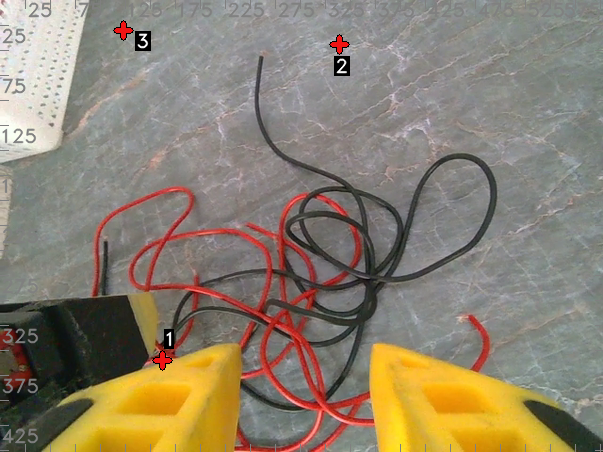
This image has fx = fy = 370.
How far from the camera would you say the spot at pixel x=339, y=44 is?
28.7 centimeters
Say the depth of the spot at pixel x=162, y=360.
24.5 centimeters
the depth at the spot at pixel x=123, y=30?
38.4 centimeters
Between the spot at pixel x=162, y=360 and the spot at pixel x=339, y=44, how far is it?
26.6 centimeters
